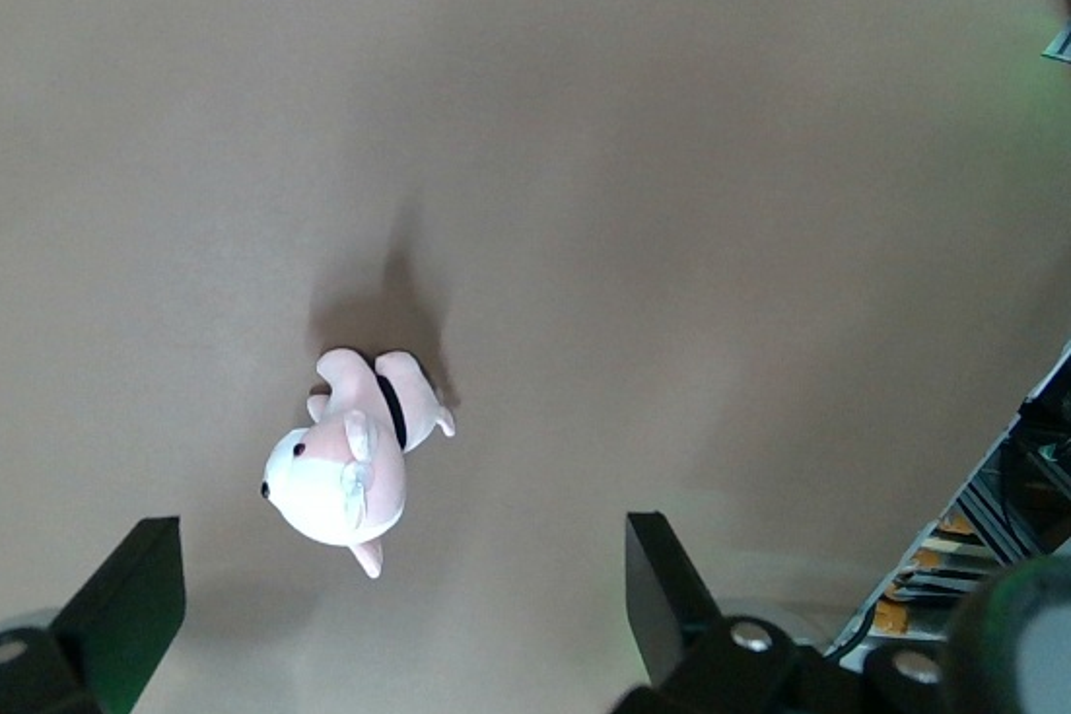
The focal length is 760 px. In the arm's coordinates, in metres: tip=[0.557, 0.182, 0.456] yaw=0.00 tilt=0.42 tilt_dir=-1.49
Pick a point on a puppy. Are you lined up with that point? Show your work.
Puppy: pixel (346, 469)
Going straight down, the gripper lands at: (410, 21)
Error right in the image: about -0.058 m
Error up in the image: about -0.301 m
Image right, in the arm's axes = (cos(yaw), sin(yaw)) = (cos(0.00), sin(0.00)) = (1.000, 0.000)
Image up, in the arm's axes = (-sin(yaw), cos(yaw)) = (0.000, 1.000)
Move = error right * image right + error up * image up = -0.058 * (1.000, 0.000) + (-0.301) * (0.000, 1.000) = (-0.058, -0.301) m
Goal = tip + move = (0.557, 0.182) + (-0.058, -0.301) = (0.499, -0.119) m
Length of the move = sqrt((-0.058)^2 + (-0.301)^2) = 0.307 m
Lined up (within 0.02 m)? 0.307 >= 0.02, so no
